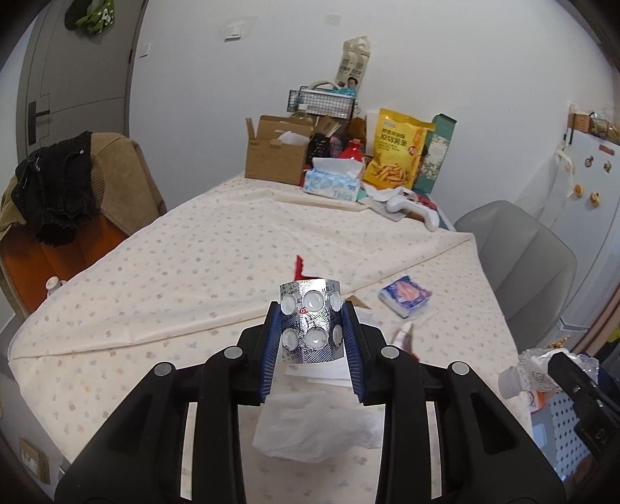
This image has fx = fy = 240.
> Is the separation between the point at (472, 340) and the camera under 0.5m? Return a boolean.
true
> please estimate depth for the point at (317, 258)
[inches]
approximately 15.0in
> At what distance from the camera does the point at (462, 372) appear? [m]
approximately 0.060m
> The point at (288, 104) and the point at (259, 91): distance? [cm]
approximately 25.8cm
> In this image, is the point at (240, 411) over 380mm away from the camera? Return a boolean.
false
